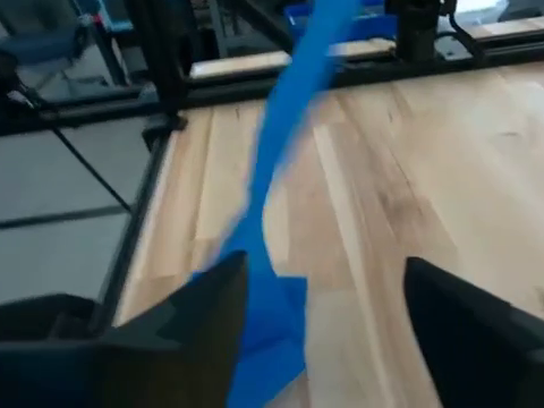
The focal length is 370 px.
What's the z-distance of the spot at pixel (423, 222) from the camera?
Maybe 0.313 metres.
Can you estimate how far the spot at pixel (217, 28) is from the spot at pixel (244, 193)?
Around 2.120 metres.
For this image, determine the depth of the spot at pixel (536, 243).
That's 0.278 metres.
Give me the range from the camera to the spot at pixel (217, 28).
Depth: 2.207 metres.
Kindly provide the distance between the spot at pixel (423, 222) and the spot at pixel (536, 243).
Roughly 0.087 metres.
